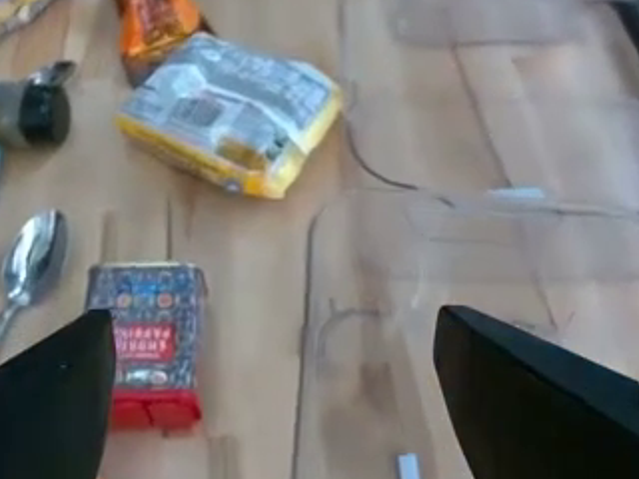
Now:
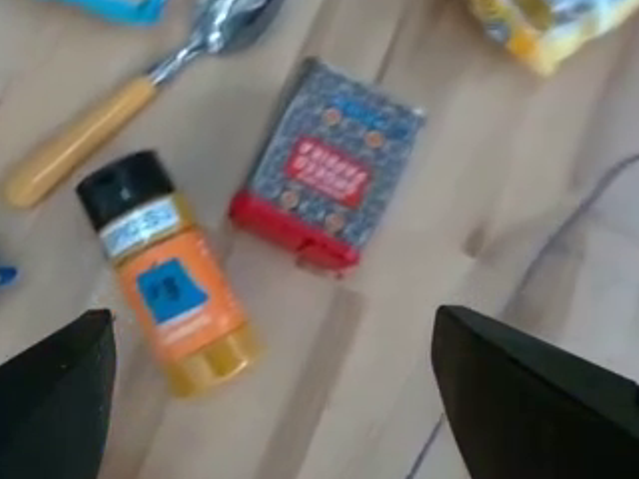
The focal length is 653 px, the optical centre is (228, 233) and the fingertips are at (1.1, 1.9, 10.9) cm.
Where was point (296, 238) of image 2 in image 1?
[136, 407]
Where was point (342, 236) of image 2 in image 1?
[170, 385]
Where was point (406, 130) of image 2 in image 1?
[187, 282]
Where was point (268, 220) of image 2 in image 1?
[116, 410]
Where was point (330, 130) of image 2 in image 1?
[127, 311]
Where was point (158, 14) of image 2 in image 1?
out of view
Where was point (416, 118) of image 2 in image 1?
[191, 269]
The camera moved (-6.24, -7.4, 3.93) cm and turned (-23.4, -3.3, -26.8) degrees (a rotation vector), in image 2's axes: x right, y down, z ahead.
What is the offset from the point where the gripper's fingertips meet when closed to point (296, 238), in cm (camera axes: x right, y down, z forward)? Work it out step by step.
Same point in image 1: (136, 407)
Lens distortion: small
Corrected for the turn = (136, 407) rotated by (23.4, 3.3, 26.8) degrees = (168, 94)
Disparity in y = 94 - 238 = -144 px
Pixels from centre = 94 - 233 = -139 px
Depth = (focal length × move down - pixels from centre × move ahead) / disparity = (653 × (-7.4) - (-139) × 3.93) / (-144) = (-4832.2 - (-546.27)) / (-144) = -4285.93 / (-144) = 29.8 cm
Right of the camera = (x - centre x) × depth / focal length = (296 - 228) × 29.8 / 653 = 3.1 cm
Down from the camera = (y - centre y) × depth / focal length = (238 - 233) × 29.8 / 653 = 0.2 cm
From the fingertips = (right, down, depth) - fingertips = (3.1, 0.2, 29.8) - (1.1, 1.9, 10.9) = (2.0, -1.7, 18.9) cm
Is that point where the fingertips would close? no
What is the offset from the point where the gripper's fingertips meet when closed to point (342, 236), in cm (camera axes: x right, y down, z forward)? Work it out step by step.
Same point in image 1: (170, 385)
Lens distortion: small
Corrected for the turn = (170, 385) rotated by (23.4, 3.3, 26.8) degrees = (207, 90)
Disparity in y = 90 - 236 = -146 px
Pixels from centre = 90 - 233 = -143 px
Depth = (focal length × move down - pixels from centre × move ahead) / disparity = (653 × (-7.4) - (-143) × 3.93) / (-146) = (-4832.2 - (-561.99)) / (-146) = -4270.21 / (-146) = 29.2 cm
Right of the camera = (x - centre x) × depth / focal length = (342 - 228) × 29.2 / 653 = 5.1 cm
Down from the camera = (y - centre y) × depth / focal length = (236 - 233) × 29.2 / 653 = 0.1 cm
From the fingertips = (right, down, depth) - fingertips = (5.1, 0.1, 29.2) - (1.1, 1.9, 10.9) = (4.0, -1.8, 18.3) cm
Is that point where the fingertips would close? no
